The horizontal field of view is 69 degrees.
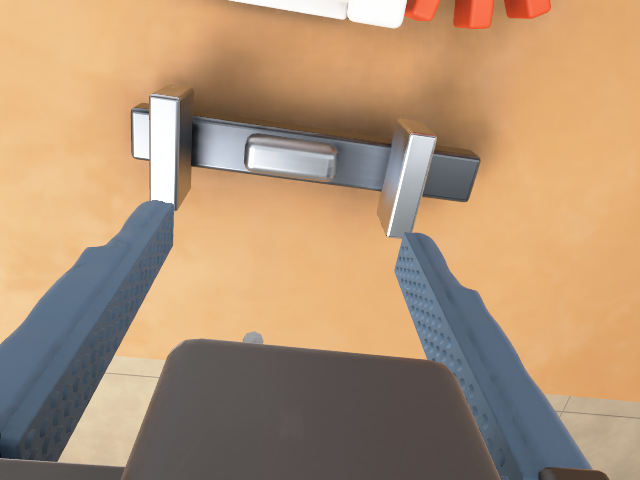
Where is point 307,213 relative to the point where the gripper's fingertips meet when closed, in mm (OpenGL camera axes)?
(3, 16, -131)

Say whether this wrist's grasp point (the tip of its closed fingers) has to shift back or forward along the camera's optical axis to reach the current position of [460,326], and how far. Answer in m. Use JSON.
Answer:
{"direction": "back", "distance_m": 0.050}

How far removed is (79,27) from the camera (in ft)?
0.811

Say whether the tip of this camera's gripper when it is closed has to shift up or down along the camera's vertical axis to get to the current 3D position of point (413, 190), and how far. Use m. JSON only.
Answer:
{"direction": "up", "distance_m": 0.024}

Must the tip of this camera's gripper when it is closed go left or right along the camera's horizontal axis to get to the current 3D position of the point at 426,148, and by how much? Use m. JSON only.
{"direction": "right", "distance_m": 0.062}

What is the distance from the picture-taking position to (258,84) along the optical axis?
0.264 metres

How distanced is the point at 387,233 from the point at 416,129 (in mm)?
54

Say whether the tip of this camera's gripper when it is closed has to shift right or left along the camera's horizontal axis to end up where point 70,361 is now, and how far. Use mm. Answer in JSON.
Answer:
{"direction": "left", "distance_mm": 36}

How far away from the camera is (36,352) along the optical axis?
0.086 meters

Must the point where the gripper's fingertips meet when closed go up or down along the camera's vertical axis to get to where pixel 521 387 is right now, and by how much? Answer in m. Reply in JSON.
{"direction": "down", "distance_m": 0.032}

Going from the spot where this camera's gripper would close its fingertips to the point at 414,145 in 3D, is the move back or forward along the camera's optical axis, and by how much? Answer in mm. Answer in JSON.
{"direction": "forward", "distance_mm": 53}

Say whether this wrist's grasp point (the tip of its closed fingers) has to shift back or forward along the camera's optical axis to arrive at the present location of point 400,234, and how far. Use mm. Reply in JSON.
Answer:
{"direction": "forward", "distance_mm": 74}

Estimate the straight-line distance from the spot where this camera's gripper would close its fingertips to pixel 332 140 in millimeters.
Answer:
98

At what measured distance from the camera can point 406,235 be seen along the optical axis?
0.166 meters

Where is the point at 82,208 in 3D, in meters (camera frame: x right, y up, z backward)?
(-0.148, 0.020, -0.292)

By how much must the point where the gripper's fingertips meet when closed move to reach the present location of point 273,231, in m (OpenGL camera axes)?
(-0.019, 0.005, -0.136)

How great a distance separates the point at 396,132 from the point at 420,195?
3.8 cm

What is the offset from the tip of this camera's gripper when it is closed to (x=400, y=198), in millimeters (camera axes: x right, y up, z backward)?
(51, 20, -65)

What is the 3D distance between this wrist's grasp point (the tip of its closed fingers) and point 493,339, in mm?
80

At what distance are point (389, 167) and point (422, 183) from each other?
0.028 m
